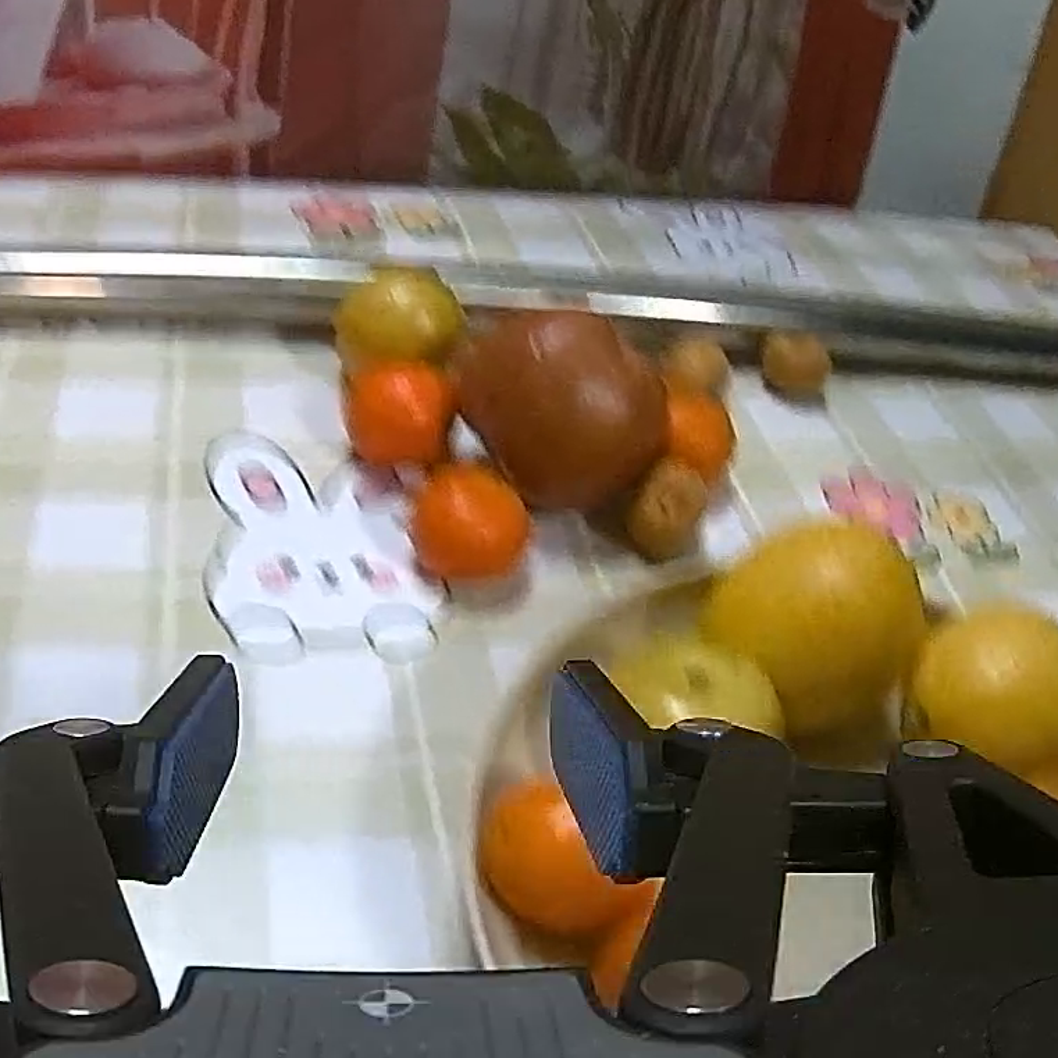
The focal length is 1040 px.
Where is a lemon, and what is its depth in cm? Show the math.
Location: (405, 313)
Edge pixels: (334, 320), (462, 310)
Span in pixels = √((462 − 334)² + (320 − 310)²) = 128 px
Actual span ≈ 4.5 cm
Depth = focal length × actual span ÷ span in pixels = 1040 × 4.5 ÷ 128 = 36.6 cm
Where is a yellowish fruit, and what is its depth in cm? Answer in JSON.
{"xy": [829, 608], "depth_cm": 23.4}
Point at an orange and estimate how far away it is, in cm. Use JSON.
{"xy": [535, 865], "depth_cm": 19.0}
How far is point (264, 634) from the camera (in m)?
0.288
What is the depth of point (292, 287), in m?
0.403
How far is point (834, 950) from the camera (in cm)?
21.1
